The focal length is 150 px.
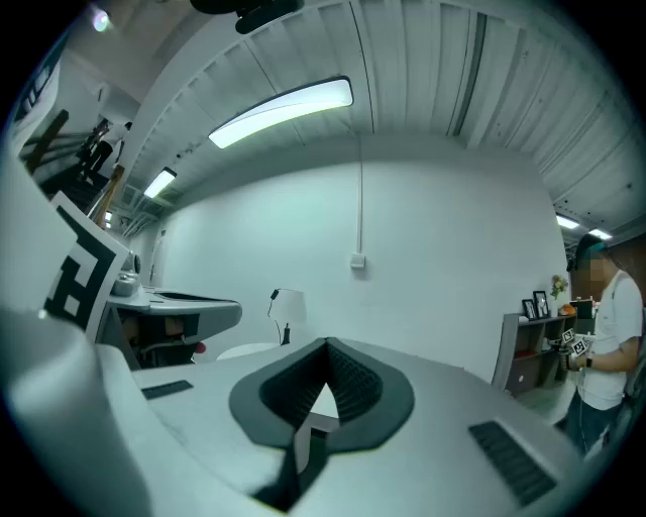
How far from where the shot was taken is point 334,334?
0.888 meters

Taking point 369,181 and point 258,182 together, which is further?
point 258,182

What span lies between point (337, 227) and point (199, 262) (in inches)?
63.46

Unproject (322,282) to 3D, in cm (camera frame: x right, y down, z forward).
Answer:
(-3.1, 13.8, 98.3)

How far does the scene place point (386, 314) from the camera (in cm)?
82.9

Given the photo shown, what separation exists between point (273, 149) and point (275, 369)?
1.964m

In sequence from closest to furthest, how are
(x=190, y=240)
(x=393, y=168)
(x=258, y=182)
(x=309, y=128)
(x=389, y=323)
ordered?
(x=389, y=323) < (x=393, y=168) < (x=309, y=128) < (x=258, y=182) < (x=190, y=240)

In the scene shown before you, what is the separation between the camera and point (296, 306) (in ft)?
2.553

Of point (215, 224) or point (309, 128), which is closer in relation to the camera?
point (309, 128)

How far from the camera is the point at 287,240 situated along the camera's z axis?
1.132 metres

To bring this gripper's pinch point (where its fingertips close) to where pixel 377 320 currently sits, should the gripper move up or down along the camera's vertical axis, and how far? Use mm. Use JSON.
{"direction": "down", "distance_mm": 296}

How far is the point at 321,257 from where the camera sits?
40.12 inches

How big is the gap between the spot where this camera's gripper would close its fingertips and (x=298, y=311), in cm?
71.7

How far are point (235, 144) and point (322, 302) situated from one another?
187.4 centimetres

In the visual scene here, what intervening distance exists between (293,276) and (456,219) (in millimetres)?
1179

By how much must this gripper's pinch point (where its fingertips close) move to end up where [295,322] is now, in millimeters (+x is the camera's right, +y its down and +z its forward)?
(-158, 264, 639)

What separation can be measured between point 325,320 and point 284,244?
627 millimetres

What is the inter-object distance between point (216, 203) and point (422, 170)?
7.151 feet

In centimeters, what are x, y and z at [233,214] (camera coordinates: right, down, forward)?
(-97.4, -48.6, 140.5)

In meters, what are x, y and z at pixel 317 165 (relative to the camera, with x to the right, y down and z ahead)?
(-0.087, -0.852, 1.217)

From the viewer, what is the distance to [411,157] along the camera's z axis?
0.982 metres

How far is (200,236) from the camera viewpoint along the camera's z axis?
1.541m

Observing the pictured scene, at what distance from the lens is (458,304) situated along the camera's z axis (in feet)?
2.331

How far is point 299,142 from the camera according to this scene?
1.339 meters

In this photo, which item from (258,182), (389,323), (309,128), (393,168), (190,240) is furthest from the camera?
(190,240)

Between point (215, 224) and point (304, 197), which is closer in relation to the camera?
point (304, 197)

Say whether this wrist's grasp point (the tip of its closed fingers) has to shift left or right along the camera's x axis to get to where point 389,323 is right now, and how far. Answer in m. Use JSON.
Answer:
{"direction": "right", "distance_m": 0.366}
